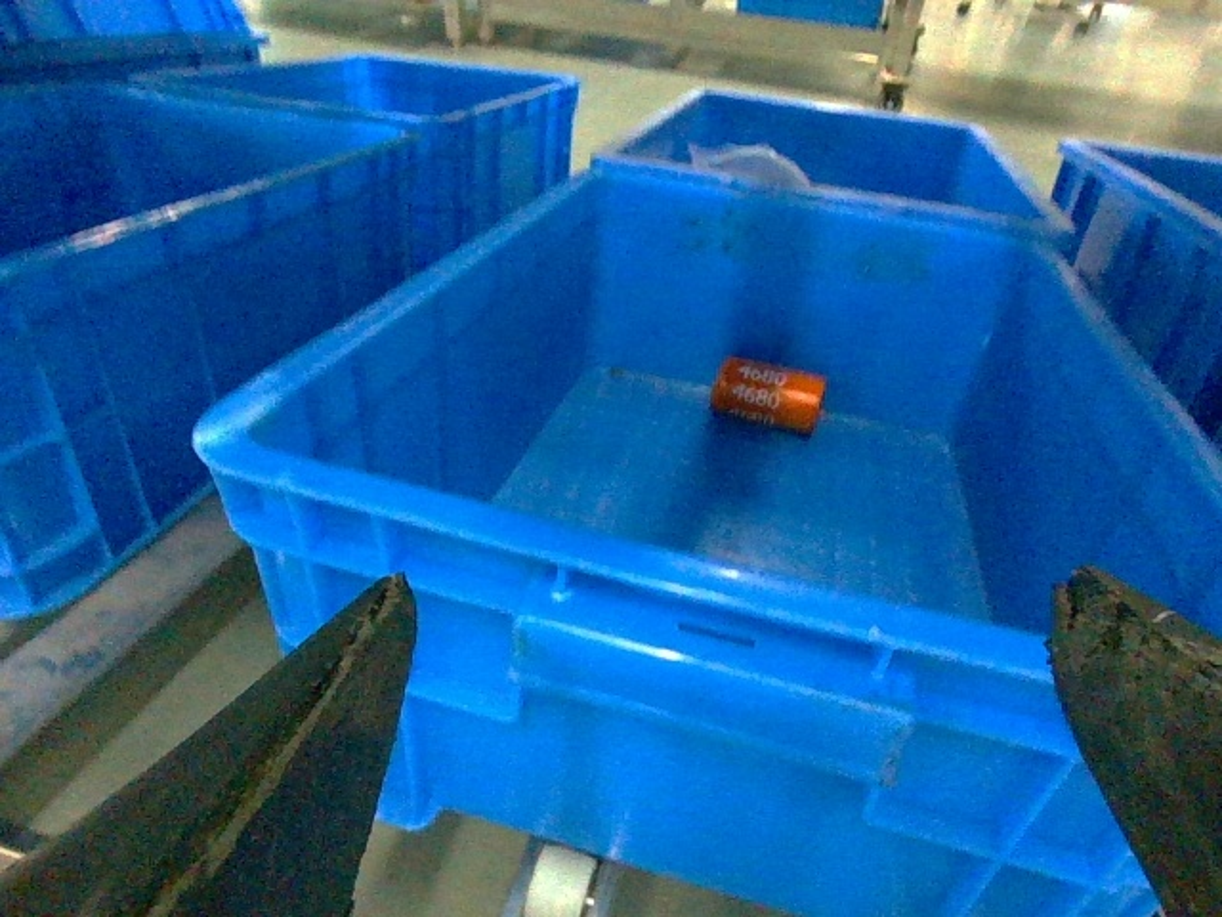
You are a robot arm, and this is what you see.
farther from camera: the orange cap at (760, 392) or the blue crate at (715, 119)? blue crate
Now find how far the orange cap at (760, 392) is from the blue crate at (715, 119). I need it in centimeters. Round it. 45
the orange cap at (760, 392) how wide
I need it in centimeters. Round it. 4
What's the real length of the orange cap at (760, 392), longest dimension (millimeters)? 78
